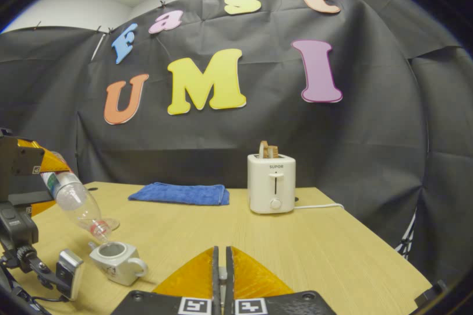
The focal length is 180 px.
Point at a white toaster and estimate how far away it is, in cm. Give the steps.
Location: (271, 182)
Opposite edges: (247, 183), (294, 184)
Apparent size = √((294 - 247)² + (184 - 183)²) = 47 px
True size ≈ 12.5 cm
Distance = focal length · true size / apparent size = 180 · 12.5 / 47 = 47.9 cm
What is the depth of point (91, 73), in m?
0.915
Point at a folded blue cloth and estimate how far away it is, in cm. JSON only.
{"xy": [180, 193], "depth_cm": 63.1}
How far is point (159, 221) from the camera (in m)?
0.437
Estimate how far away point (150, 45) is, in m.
0.793
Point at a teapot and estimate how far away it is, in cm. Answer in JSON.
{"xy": [117, 260], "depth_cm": 17.5}
